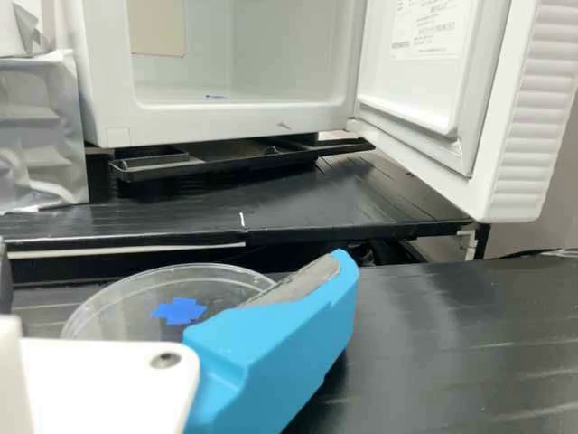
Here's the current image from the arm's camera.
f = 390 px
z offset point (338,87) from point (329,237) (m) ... 0.210
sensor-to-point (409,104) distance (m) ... 0.325
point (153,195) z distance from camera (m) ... 0.354
